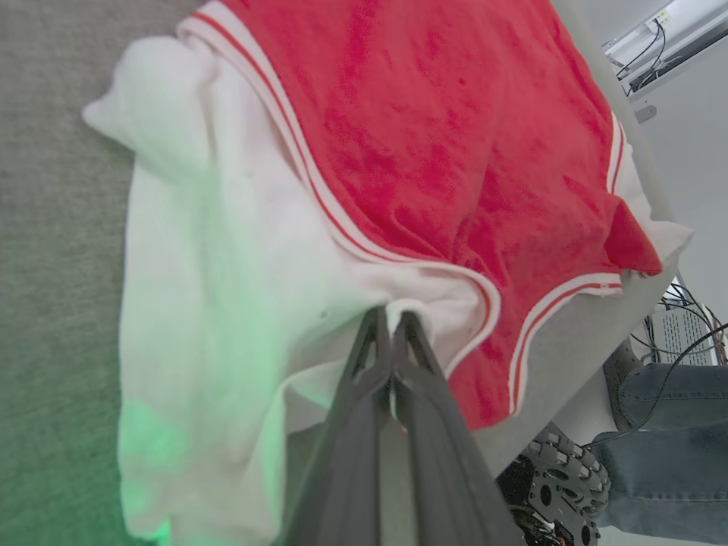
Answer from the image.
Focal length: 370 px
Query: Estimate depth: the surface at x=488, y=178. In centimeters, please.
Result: 19.1
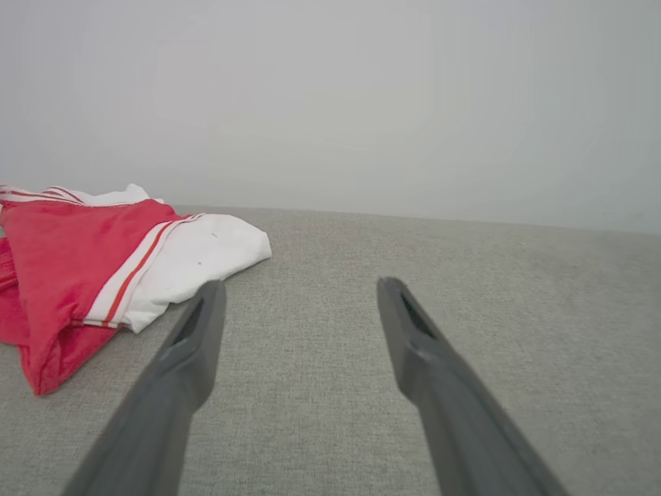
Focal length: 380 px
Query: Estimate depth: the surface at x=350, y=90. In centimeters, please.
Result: 48.0
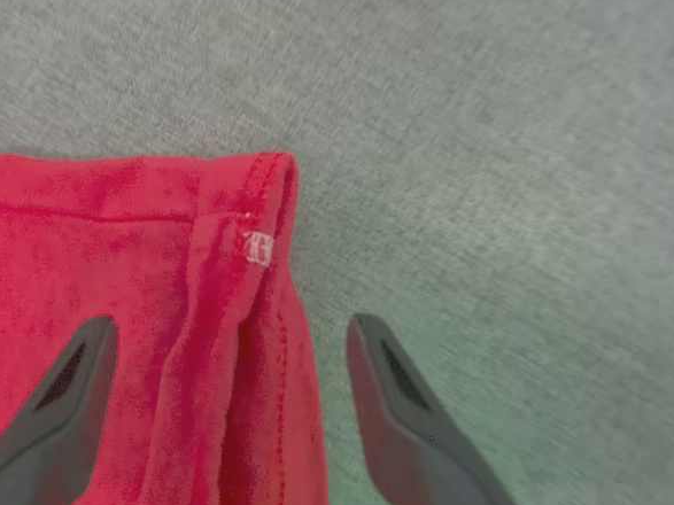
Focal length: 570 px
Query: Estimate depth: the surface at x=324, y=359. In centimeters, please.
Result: 13.4
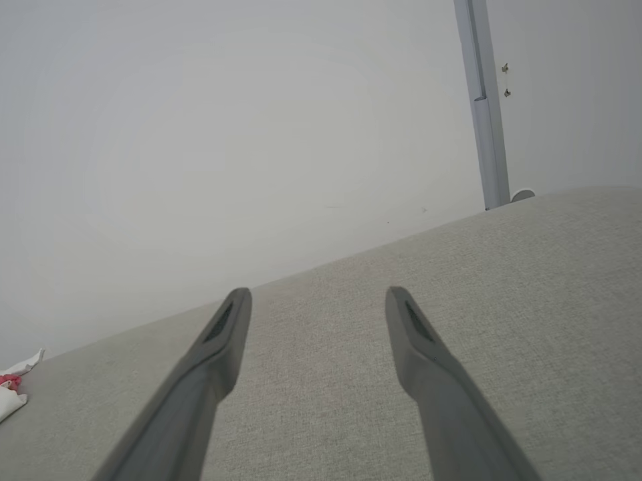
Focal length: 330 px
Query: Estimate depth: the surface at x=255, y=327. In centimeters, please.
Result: 36.5
